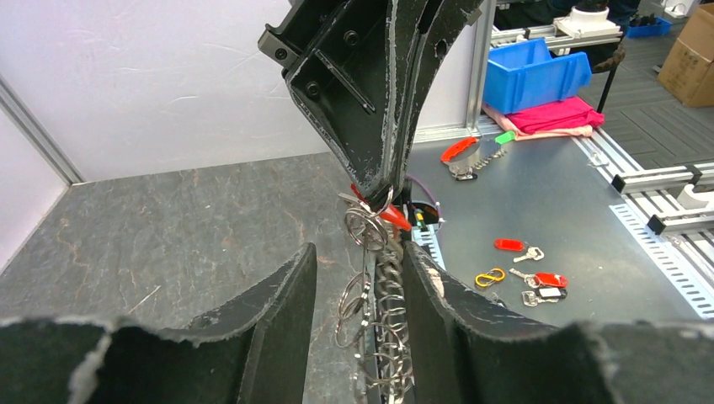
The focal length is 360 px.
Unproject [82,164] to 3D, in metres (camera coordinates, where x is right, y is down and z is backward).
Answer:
(-0.703, -0.097, -0.905)

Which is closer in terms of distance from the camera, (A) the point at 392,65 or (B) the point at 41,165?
(A) the point at 392,65

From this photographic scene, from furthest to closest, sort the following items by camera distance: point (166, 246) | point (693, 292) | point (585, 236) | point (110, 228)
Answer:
1. point (110, 228)
2. point (166, 246)
3. point (585, 236)
4. point (693, 292)

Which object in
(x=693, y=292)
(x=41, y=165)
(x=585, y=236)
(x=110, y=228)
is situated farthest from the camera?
(x=41, y=165)

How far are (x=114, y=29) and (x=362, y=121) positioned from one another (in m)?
0.800

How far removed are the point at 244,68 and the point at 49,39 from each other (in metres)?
0.372

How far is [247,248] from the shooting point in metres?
0.689

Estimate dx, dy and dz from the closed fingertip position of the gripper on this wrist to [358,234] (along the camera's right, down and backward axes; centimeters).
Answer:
(0.0, -0.6, -0.4)

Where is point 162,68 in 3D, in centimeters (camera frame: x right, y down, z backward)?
(-42.4, -28.6, -76.7)

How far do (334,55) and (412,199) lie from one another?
1.922 ft

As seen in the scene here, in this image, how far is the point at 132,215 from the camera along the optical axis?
0.786 meters

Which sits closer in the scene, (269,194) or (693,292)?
(693,292)

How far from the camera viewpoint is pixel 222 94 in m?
0.818

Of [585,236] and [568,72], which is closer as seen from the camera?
[585,236]

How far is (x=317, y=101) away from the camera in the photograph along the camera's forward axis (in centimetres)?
17.9

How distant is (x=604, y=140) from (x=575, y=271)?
41.3cm

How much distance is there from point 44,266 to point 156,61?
46.2cm

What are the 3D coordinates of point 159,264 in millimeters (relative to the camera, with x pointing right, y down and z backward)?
(-380, 115, -677)

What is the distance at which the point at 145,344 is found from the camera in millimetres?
37

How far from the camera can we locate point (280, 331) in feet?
0.269

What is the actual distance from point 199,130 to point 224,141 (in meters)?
0.061

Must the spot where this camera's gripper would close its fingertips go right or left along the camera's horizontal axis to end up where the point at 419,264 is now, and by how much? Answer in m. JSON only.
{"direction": "right", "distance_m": 0.020}

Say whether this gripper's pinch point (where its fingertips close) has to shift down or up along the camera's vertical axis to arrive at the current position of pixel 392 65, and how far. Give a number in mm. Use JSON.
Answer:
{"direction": "up", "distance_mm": 74}

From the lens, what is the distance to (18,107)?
78.6 cm

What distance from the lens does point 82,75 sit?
0.761 metres

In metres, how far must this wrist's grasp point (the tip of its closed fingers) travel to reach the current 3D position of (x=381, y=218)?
0.016

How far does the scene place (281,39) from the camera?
17.7 centimetres
